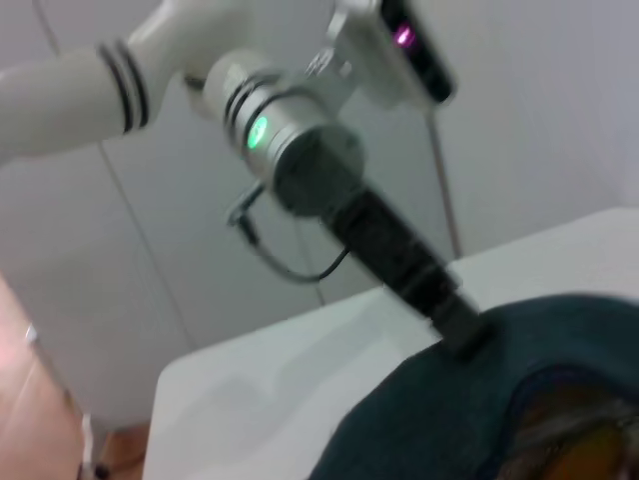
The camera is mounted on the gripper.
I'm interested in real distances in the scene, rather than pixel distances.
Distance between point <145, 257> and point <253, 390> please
0.84 m
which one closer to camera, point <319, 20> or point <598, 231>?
point <598, 231>
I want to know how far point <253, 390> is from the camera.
0.63 m
